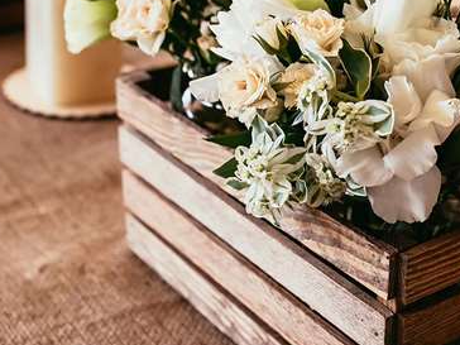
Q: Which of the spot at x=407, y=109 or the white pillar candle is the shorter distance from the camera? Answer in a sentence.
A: Pretty sure it's the spot at x=407, y=109.
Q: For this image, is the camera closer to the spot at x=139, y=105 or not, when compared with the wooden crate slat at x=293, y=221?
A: nope
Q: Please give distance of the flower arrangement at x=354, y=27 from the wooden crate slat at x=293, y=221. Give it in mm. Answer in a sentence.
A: My estimate is 120 mm.
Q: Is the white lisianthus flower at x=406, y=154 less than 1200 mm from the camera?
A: yep
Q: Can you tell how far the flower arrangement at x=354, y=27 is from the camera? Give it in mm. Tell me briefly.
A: Close to 833 mm.
